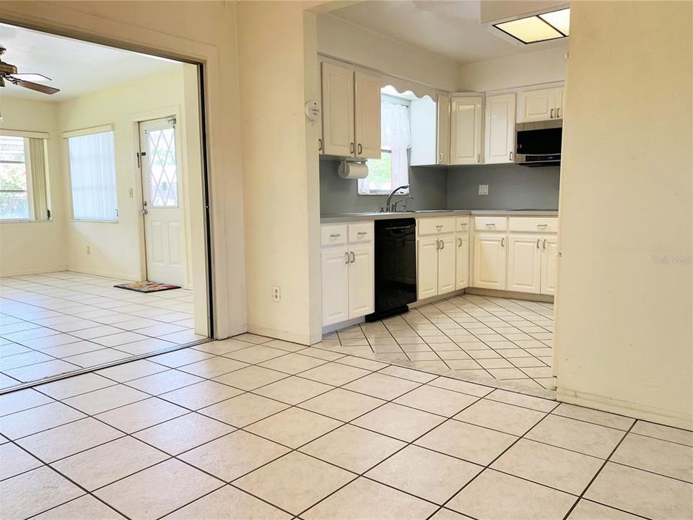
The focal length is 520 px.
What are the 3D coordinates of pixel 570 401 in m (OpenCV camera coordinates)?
(1.10, 0.69, 2.56)

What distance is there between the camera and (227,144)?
3.73m

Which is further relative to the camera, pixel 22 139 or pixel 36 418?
pixel 22 139

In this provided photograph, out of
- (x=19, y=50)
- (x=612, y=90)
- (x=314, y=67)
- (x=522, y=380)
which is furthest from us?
(x=19, y=50)

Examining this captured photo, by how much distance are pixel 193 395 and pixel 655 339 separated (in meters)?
2.24

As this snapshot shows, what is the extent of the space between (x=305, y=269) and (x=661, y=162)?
216 centimetres

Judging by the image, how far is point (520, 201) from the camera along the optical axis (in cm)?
580

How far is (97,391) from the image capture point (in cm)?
277

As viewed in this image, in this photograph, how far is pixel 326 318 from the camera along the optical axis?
381 cm

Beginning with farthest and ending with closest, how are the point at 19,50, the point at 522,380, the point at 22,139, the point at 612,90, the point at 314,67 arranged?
the point at 22,139 → the point at 19,50 → the point at 314,67 → the point at 522,380 → the point at 612,90

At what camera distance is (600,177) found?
7.91 ft

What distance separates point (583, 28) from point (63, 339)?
3.87 metres

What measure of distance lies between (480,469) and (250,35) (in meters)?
3.16

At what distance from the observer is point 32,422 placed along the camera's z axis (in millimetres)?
2382

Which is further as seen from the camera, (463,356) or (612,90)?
(463,356)

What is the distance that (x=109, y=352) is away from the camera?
11.5ft

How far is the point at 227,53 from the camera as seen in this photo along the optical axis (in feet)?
12.1

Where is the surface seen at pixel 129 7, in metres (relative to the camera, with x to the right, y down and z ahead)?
(-1.29, -1.49, 3.07)

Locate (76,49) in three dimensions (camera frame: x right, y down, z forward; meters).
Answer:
(-2.55, -1.99, 4.90)

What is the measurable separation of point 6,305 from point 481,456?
16.6ft

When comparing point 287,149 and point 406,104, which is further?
point 406,104

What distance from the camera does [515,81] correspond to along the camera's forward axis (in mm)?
5517

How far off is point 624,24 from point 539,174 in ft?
11.5
